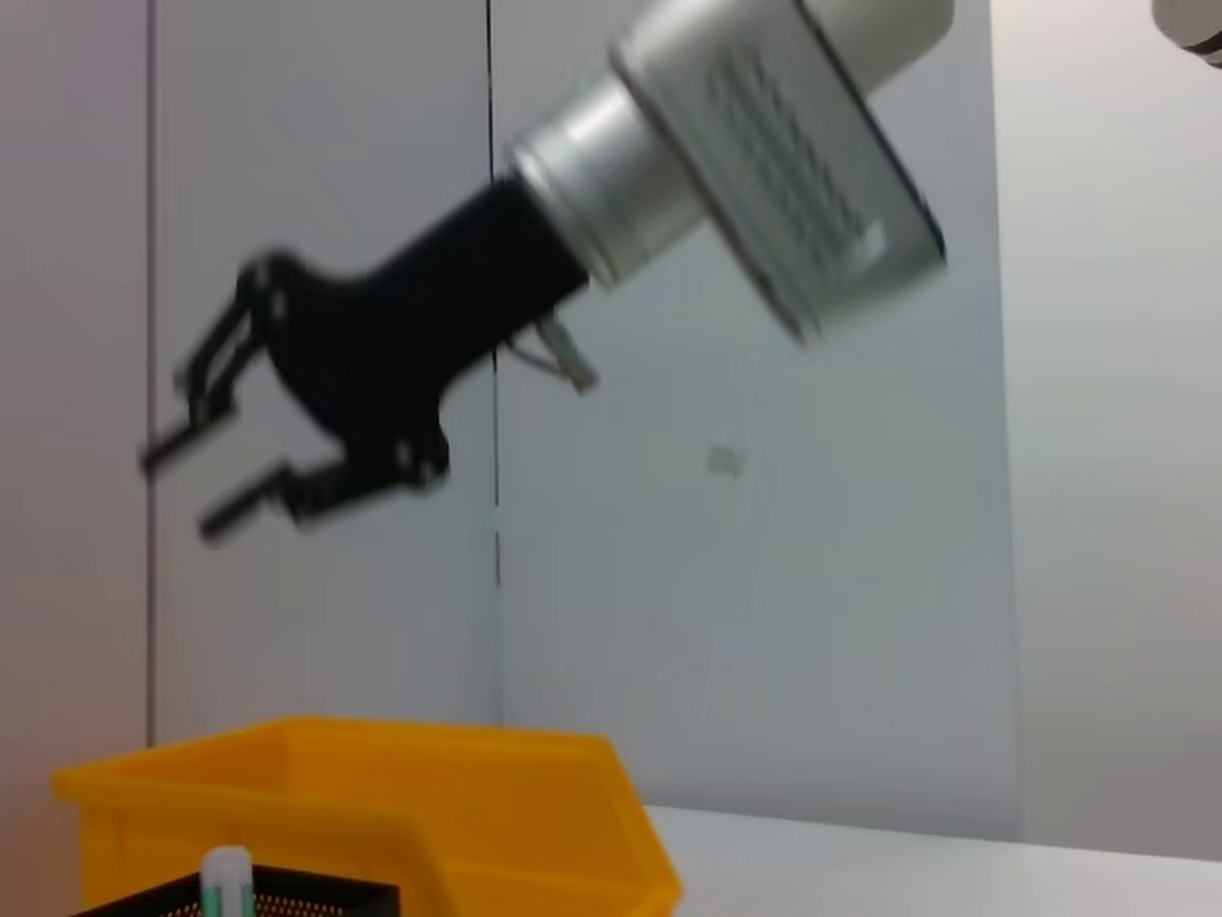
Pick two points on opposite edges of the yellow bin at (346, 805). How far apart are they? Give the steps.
Physical span ≈ 23.2 cm
Opposite edges: (78, 809), (654, 826)
Span in pixels = √((654 - 78)² + (826 - 809)²) = 576 px
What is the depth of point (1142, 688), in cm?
142.7
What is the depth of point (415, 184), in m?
0.853
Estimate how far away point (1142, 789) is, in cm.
142.1
